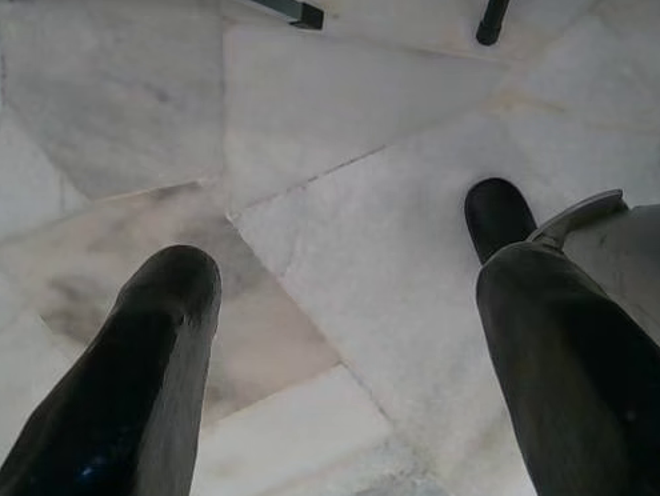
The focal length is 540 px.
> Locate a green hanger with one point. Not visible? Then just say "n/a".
n/a
